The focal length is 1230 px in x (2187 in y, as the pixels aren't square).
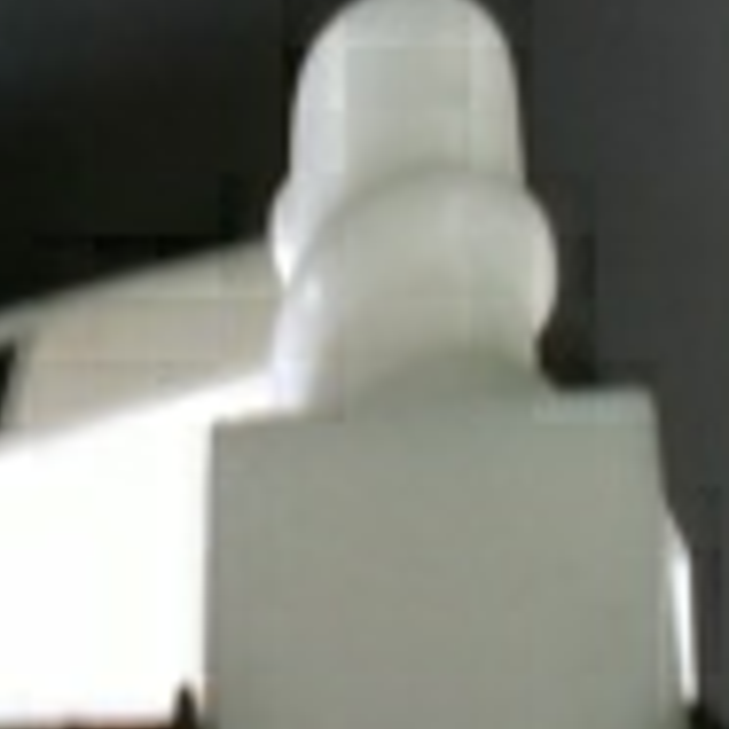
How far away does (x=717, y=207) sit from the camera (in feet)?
0.677

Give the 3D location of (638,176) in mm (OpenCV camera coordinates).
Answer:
(45, -17, 204)

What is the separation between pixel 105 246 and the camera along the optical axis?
0.639ft

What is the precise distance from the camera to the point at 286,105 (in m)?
0.193

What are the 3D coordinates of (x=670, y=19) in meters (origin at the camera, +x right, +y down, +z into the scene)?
(0.049, -0.031, 0.198)

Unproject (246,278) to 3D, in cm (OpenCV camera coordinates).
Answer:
(-1.8, -0.7, 19.1)

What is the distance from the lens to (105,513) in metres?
0.204

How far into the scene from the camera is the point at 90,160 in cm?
19.1

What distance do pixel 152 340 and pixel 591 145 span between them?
0.240 ft

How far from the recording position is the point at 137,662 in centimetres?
21.1

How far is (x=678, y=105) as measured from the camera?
7.94 inches

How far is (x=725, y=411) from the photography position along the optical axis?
0.215m

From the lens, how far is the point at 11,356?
18.6 cm

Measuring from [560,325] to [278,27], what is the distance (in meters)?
0.056
